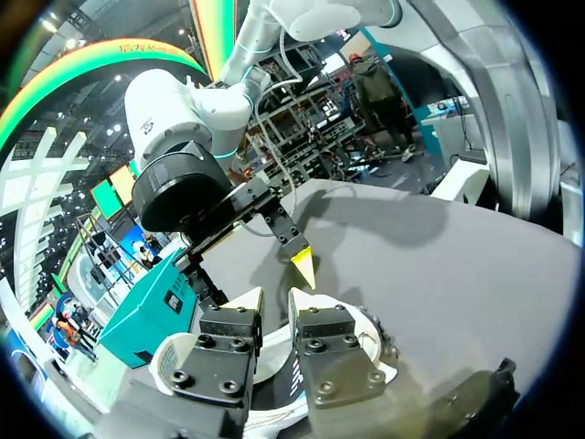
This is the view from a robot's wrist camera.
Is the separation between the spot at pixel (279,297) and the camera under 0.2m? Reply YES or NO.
NO

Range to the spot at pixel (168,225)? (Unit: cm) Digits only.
13.7

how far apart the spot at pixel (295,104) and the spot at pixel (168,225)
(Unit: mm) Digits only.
2521

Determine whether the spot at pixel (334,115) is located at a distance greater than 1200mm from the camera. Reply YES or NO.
YES

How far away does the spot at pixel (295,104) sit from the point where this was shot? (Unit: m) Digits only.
2.175

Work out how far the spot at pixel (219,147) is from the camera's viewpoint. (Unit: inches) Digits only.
11.9

